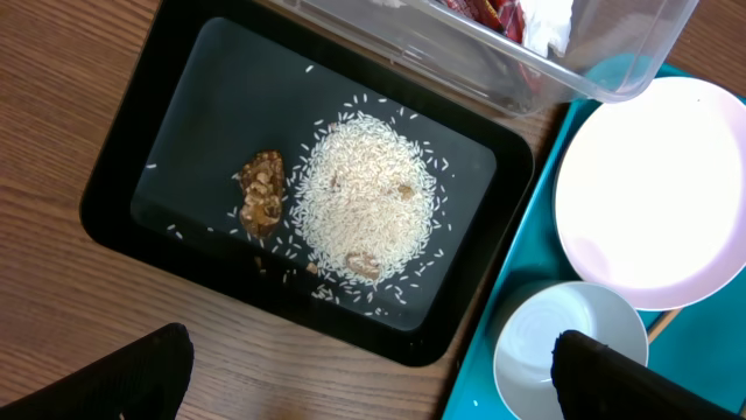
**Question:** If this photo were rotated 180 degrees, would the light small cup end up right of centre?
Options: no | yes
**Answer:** no

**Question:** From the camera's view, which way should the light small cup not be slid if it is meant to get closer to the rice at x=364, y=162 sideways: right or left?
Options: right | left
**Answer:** right

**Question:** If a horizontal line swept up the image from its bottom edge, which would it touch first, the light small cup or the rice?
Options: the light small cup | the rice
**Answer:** the light small cup

